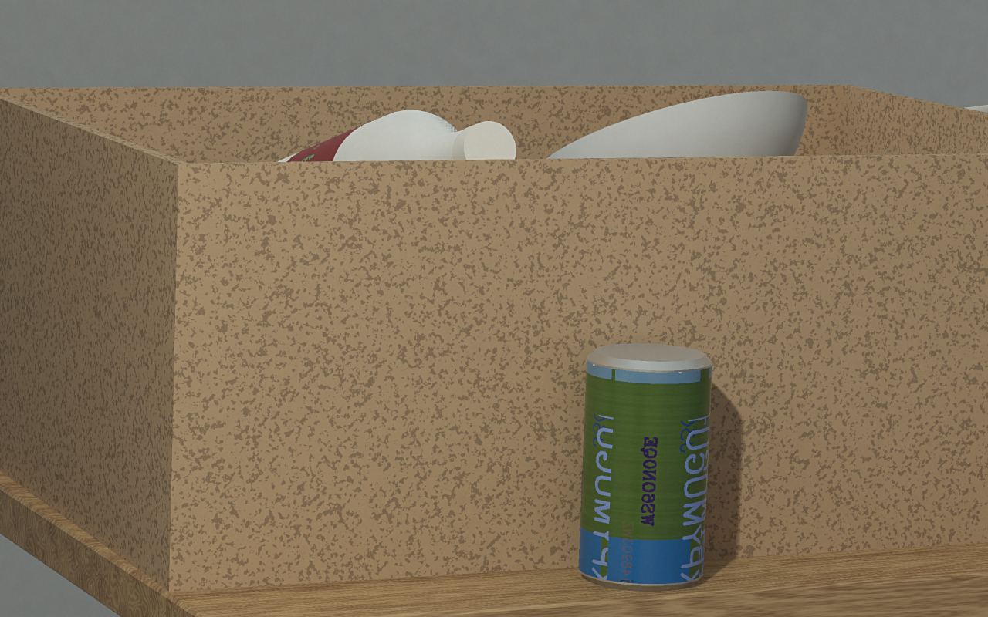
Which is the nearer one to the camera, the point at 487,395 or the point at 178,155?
the point at 487,395

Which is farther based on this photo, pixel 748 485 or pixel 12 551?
pixel 12 551

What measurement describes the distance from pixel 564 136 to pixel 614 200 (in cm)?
41.9

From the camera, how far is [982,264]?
2040mm

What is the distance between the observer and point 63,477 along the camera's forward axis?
2.049 meters

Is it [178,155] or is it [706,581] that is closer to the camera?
[706,581]

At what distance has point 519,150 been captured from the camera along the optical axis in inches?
92.51

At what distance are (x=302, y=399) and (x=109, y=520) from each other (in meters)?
0.149

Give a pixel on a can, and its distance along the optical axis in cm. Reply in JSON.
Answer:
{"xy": [644, 466], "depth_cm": 190.4}

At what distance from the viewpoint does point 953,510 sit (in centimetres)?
205.7

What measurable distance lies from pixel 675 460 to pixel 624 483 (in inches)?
1.14

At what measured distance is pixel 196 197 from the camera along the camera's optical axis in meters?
1.853

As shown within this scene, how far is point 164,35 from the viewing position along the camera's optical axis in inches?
188.69

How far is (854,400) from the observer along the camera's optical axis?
6.632ft

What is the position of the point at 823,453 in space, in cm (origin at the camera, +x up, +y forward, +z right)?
(-8.0, 201.9, 18.2)

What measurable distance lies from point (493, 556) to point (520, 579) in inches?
0.90

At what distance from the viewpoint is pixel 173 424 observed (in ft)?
6.124

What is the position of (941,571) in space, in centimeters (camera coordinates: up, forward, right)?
(-14.3, 199.0, 24.2)
